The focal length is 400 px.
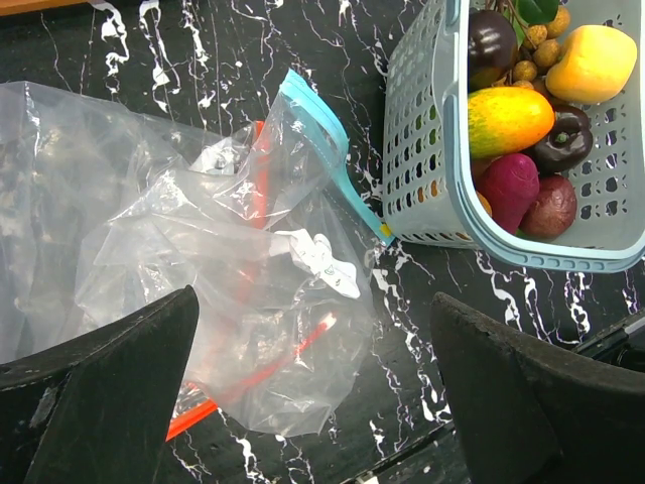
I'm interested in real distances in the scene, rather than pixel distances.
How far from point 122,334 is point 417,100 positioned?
1.099 feet

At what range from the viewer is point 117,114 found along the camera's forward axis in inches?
13.73

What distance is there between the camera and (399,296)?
0.44 m

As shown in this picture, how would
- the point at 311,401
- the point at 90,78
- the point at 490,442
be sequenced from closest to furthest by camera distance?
the point at 490,442 → the point at 311,401 → the point at 90,78

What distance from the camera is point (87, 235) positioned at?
329 mm

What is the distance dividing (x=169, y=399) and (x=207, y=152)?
0.915 feet

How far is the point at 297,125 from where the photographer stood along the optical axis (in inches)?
10.45

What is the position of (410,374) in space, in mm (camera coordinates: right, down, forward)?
(105, 143, 436)

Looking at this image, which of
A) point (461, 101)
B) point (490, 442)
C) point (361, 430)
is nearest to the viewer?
point (490, 442)

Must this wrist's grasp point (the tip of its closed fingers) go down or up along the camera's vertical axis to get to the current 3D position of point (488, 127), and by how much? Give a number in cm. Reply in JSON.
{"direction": "up", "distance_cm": 11.3}

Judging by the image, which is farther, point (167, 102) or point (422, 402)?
point (422, 402)

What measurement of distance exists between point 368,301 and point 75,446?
0.30 metres

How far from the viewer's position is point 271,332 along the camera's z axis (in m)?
0.30

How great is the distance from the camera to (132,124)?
0.35 meters

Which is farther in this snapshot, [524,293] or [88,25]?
[524,293]

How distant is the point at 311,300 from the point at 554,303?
14.40 inches

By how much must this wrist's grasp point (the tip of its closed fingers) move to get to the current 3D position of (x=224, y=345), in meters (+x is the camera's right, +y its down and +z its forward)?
(-0.066, 0.055, 0.143)

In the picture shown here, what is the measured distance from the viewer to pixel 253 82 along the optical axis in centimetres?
41.0

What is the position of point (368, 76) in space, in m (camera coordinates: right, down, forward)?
(0.061, -0.193, 0.451)

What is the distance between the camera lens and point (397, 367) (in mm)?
432

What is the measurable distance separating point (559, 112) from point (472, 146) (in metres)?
0.10

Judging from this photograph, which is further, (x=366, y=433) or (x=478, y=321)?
(x=366, y=433)

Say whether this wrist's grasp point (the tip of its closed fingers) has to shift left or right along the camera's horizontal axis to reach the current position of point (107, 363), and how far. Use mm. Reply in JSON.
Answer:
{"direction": "left", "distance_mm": 44}

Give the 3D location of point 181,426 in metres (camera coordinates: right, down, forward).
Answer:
(-0.093, 0.127, 0.275)

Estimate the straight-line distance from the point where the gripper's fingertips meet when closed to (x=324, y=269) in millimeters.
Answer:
163

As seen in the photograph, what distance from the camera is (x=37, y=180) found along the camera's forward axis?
1.112 feet
